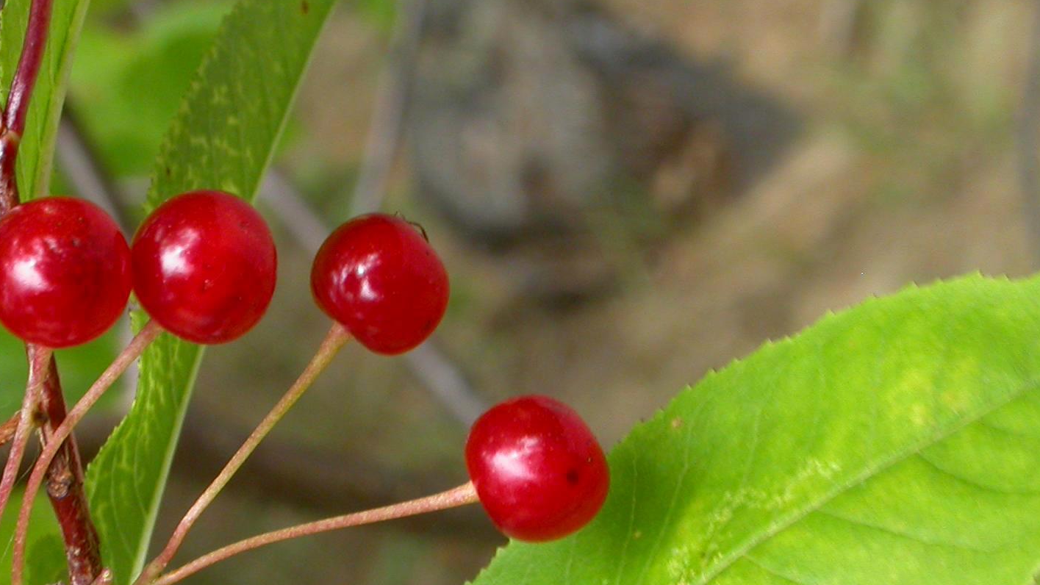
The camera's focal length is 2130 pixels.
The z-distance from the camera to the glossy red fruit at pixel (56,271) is 0.113 m.
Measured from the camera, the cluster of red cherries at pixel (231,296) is 0.119 m away.
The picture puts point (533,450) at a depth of 0.121 m.
